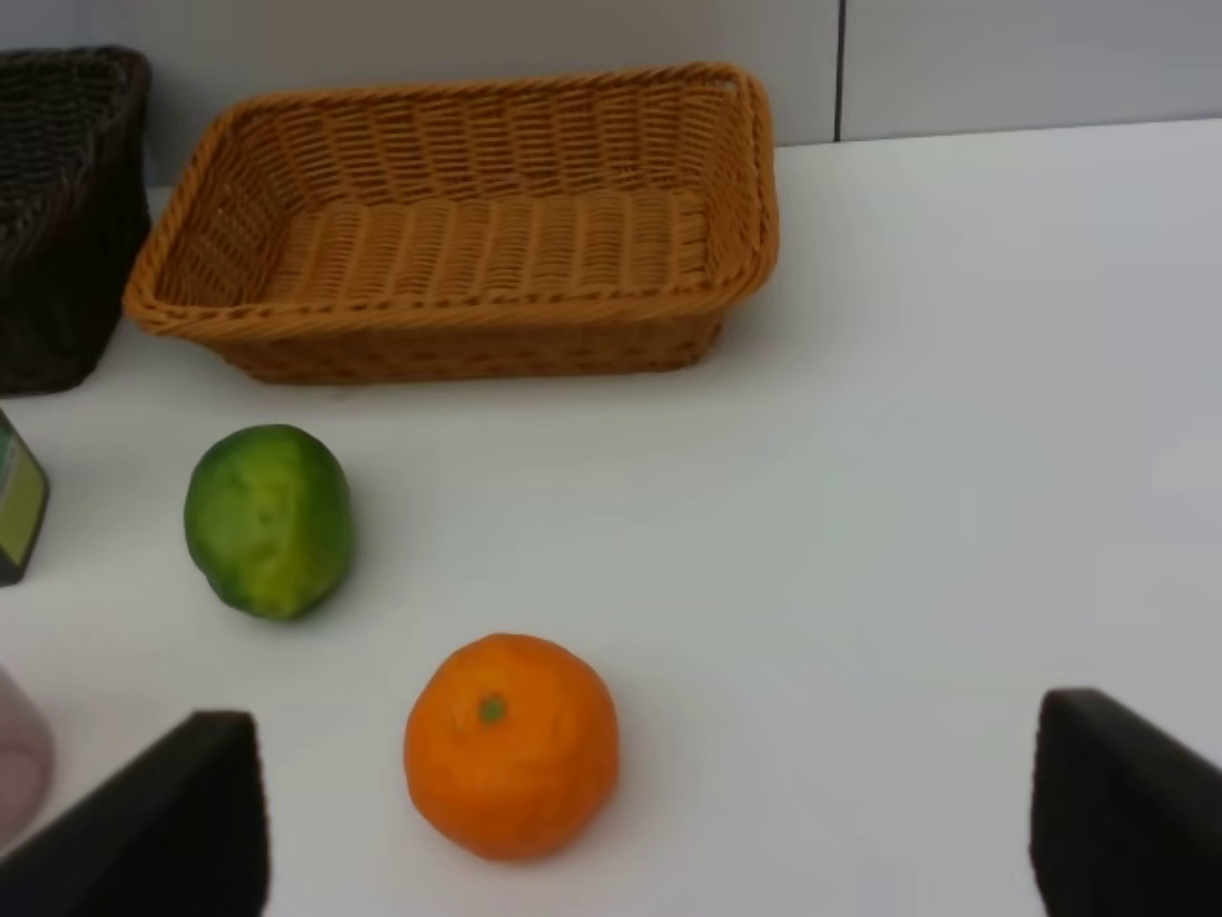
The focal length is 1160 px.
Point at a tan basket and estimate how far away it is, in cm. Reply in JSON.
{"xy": [461, 230], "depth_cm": 65.4}
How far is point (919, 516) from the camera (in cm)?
48.3
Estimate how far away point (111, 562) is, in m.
0.51
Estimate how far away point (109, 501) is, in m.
0.53
